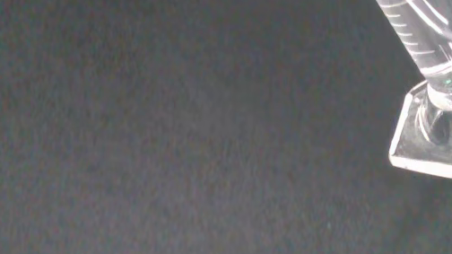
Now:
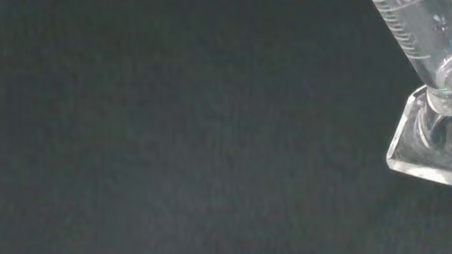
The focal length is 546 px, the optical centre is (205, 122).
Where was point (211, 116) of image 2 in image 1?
[186, 131]
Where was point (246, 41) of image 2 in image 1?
[228, 43]
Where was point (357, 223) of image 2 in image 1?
out of view
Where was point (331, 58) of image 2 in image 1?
[328, 65]
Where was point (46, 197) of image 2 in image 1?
out of view
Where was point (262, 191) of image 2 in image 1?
[246, 224]
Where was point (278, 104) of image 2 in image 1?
[266, 119]
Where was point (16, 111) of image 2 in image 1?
out of view
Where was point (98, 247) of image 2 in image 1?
out of view
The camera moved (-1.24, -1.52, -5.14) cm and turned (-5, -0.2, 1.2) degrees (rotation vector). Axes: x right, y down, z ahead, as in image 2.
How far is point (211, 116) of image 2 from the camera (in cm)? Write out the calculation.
Match in image 1: (186, 131)
Lens distortion: small
Corrected for the turn = (186, 131) rotated by (5, 0.2, -1.2) degrees = (188, 84)
Shift in y = 84 − 116 = -32 px
Pixels from centre = 84 − 122 = -38 px
Depth = (focal length × move down − pixels from centre × move ahead) / shift = (546 × (-1.52) − (-38) × (-5.14)) / (-32) = (-829.92 − 195.32) / (-32) = -1025.24 / (-32) = 32.0 cm
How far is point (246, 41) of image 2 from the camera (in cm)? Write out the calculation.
Match in image 1: (228, 43)
Lens distortion: small
Corrected for the turn = (228, 43) rotated by (5, 0.2, -1.2) degrees = (228, -7)
Shift in y = -7 − 41 = -48 px
Pixels from centre = -7 − 122 = -129 px
Depth = (focal length × move down − pixels from centre × move ahead) / shift = (546 × (-1.52) − (-129) × (-5.14)) / (-48) = (-829.92 − 663.06) / (-48) = -1492.98 / (-48) = 31.1 cm
